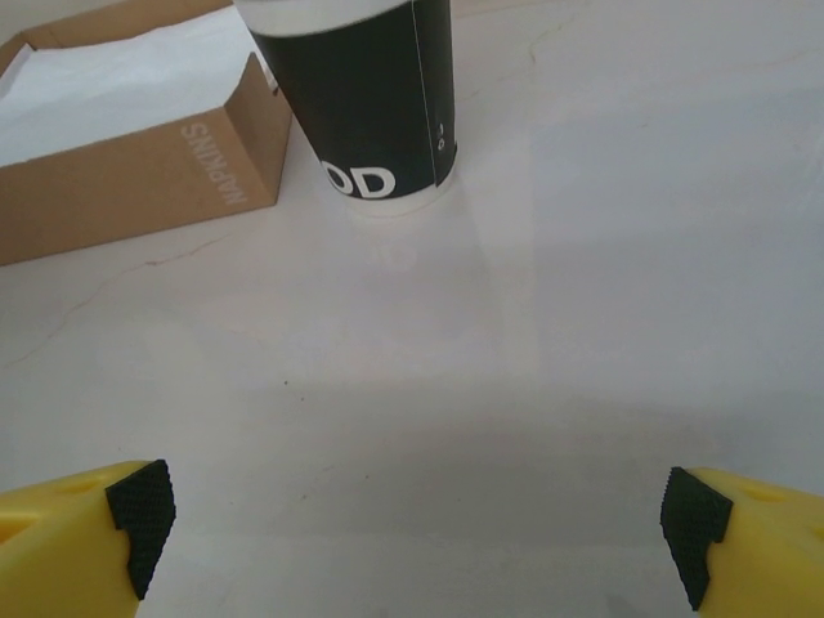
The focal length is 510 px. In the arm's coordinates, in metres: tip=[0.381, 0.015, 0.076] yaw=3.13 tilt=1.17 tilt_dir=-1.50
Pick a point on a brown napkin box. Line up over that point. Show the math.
Brown napkin box: at (129, 155)
Where the gripper would land: (459, 570)
Error right in the picture ≈ -0.145 m
Error up in the picture ≈ 0.178 m
Picture right, in the arm's axes = (cos(yaw), sin(yaw)) = (cos(3.13), sin(3.13)) = (-1.000, 0.012)
Picture up, in the arm's axes = (-sin(yaw), cos(yaw)) = (-0.012, -1.000)
Move = error right · picture right + error up · picture up = -0.145 · (-1.000, 0.012) + 0.178 · (-0.012, -1.000) = (0.143, -0.180) m
Goal = tip + move = (0.381, 0.015) + (0.143, -0.180) = (0.524, -0.165) m
Length of the move = √(0.143² + (-0.180)²) = 0.230 m
Lined up before moving (within 0.02 m)? 0.230 ≥ 0.02, so no
